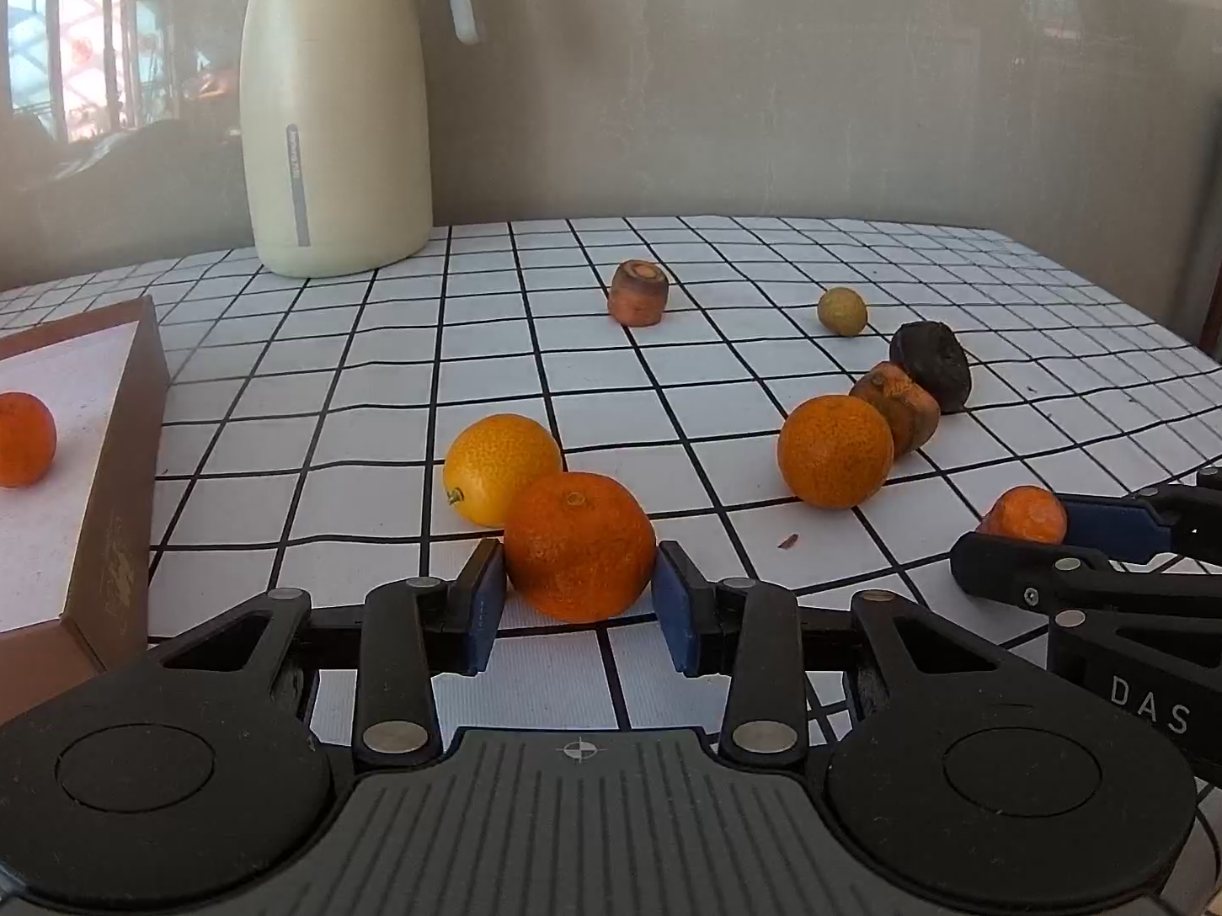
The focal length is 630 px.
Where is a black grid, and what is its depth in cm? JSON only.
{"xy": [321, 402], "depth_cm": 25.4}
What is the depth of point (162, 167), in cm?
44.2
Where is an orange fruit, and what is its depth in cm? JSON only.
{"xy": [578, 538], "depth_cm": 13.6}
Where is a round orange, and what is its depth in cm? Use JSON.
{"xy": [498, 455], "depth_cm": 17.7}
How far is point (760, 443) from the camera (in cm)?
23.1
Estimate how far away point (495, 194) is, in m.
0.511
